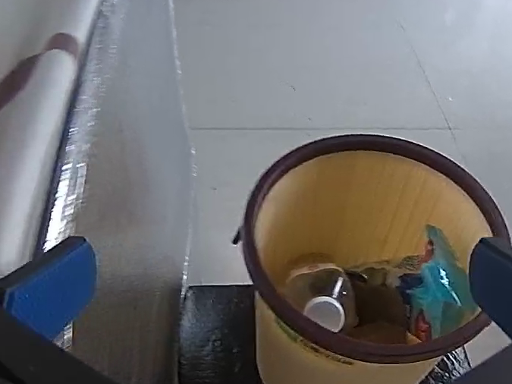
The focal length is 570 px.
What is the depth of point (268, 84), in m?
1.464
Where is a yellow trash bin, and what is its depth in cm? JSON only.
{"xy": [349, 199], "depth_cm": 61.2}
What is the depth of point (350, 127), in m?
1.371
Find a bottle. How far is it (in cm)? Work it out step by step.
Location: (319, 278)
Endpoints: (294, 266), (357, 322)
Apparent span = √((357 − 294)² + (322 − 266)²) = 84 px
True span ≈ 7.9 cm
Distance from the camera = focal length × true span ÷ apparent span = 570 × 7.9 ÷ 84 = 53.6 cm
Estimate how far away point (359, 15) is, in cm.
177.8
